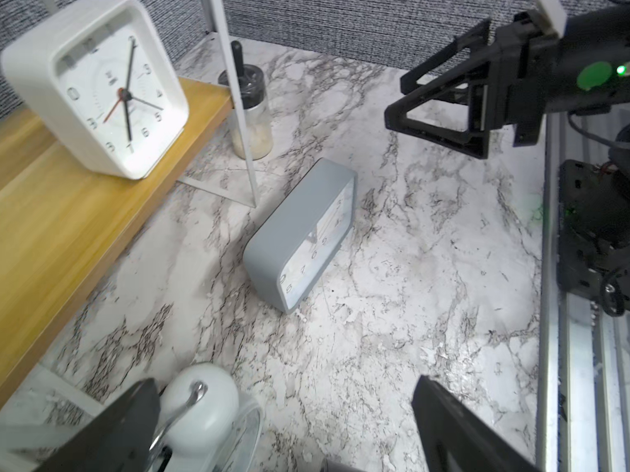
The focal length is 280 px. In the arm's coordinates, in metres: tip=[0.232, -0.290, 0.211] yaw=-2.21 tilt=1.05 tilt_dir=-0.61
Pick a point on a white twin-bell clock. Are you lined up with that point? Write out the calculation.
White twin-bell clock: at (200, 404)
Where the gripper would land if lowered straight down: (292, 415)
Offset right in the image ~ -0.051 m
Offset up in the image ~ 0.002 m
Image right, in the arm's axes = (cos(yaw), sin(yaw)) = (cos(-2.21), sin(-2.21)) = (-0.597, -0.803)
Image up, in the arm's axes = (-sin(yaw), cos(yaw)) = (0.803, -0.597)
Move = offset right * image right + offset up * image up = -0.051 * (-0.597, -0.803) + 0.002 * (0.803, -0.597) = (0.032, 0.040) m
Target = tip + move = (0.232, -0.290) + (0.032, 0.040) = (0.264, -0.250) m
Length of the move = sqrt(0.032**2 + 0.040**2) = 0.051 m
Lined up (within 0.02 m)? 0.051 >= 0.02, so no
